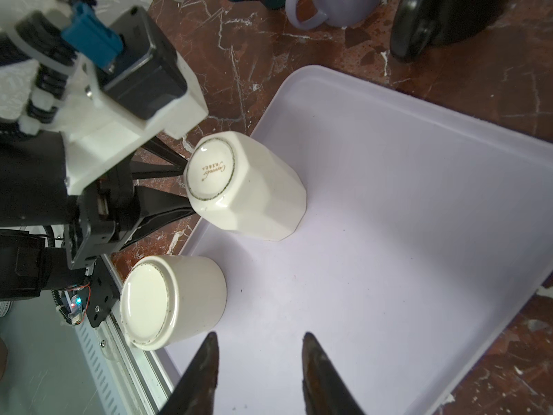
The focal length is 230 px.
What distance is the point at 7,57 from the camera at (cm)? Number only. 8.2
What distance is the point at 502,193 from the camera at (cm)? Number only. 19.3
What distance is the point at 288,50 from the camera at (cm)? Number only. 30.4
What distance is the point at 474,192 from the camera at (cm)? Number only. 20.0
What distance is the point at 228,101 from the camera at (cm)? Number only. 33.1
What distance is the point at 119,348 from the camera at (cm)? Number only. 32.6
